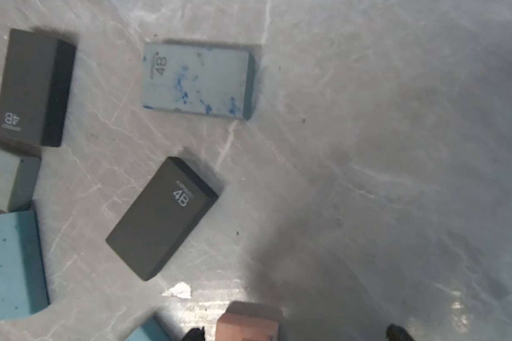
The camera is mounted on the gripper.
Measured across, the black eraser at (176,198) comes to 2.6 centimetres.
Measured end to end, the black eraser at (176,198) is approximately 4.7 centimetres.
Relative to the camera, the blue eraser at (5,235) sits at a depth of 12.6 centimetres.
